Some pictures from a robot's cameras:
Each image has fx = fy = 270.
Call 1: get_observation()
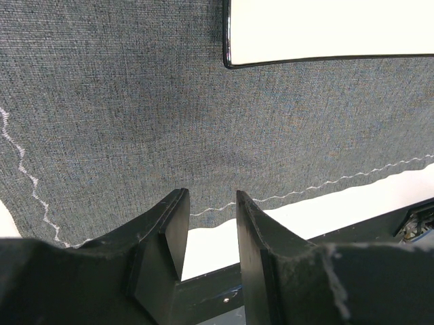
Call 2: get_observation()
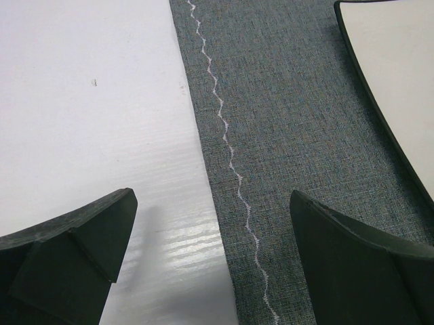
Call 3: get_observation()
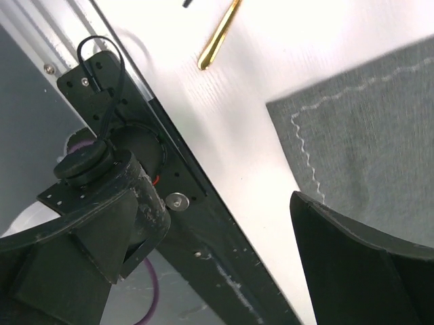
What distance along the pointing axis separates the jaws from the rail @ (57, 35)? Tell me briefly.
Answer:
6.6 in from the fingertips.
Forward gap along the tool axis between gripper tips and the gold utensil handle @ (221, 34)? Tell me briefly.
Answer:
Still 6.3 in.
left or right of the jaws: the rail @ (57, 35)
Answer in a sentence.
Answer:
That's left.
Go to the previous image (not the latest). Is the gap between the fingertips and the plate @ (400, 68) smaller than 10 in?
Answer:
yes
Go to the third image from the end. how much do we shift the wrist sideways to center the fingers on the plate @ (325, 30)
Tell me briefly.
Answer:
Close to 2.6 in to the right.
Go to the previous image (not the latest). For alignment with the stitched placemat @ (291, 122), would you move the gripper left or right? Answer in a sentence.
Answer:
I'm going with right.
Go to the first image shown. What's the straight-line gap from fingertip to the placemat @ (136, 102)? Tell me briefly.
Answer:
Something like 2.8 in.
